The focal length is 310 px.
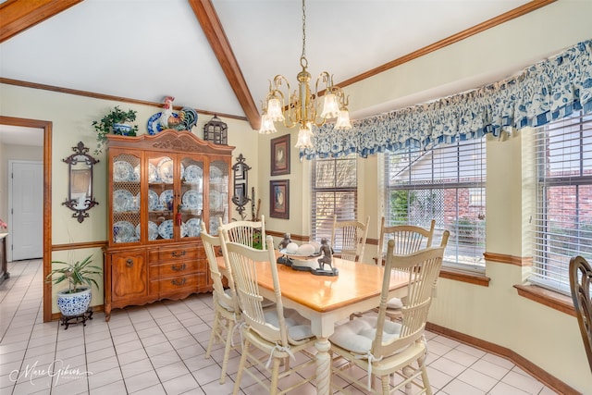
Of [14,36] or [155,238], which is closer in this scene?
[14,36]

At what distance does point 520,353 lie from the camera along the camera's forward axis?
2.40 m

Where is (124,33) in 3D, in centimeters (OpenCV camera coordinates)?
(-170, -162, 302)

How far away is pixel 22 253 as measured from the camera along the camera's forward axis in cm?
614

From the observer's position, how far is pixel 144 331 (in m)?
3.04

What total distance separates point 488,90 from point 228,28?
2580 mm

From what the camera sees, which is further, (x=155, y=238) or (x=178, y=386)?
(x=155, y=238)

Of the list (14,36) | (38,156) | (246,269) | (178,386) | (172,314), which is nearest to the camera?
(246,269)

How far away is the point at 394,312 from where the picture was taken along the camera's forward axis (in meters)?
2.29

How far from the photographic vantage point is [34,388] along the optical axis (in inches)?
84.4

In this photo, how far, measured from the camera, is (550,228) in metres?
2.30

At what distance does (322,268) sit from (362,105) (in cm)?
184

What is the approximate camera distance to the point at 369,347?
1.71 m

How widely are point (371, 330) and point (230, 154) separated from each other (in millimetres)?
2947

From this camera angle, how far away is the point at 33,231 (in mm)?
6254

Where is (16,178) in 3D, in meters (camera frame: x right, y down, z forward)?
(-5.62, -0.37, 6.13)

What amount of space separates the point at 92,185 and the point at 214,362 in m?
2.45

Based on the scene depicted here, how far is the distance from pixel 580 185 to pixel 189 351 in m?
3.26

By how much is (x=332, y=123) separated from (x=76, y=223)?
3.15m

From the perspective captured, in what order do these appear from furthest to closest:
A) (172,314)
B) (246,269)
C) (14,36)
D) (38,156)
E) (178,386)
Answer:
(38,156) → (172,314) → (14,36) → (178,386) → (246,269)

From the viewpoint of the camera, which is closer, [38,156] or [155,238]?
[155,238]

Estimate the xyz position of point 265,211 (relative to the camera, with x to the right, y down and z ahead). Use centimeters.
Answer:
(-46, 21, 472)

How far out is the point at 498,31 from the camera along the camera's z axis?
87.7 inches
